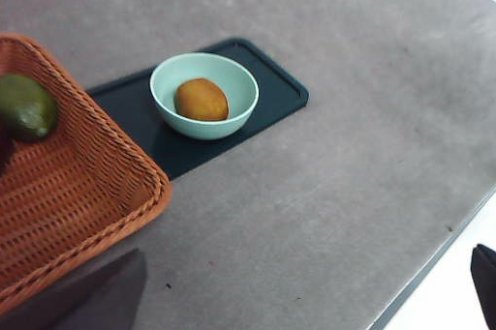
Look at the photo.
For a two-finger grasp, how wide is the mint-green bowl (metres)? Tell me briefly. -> The mint-green bowl: about 0.123 m.
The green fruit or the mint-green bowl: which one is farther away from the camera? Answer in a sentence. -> The mint-green bowl is more distant.
